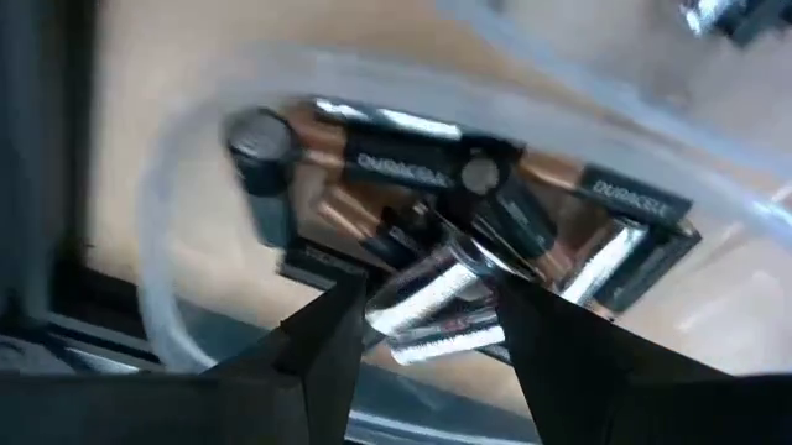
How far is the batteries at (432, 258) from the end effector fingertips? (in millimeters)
10 millimeters
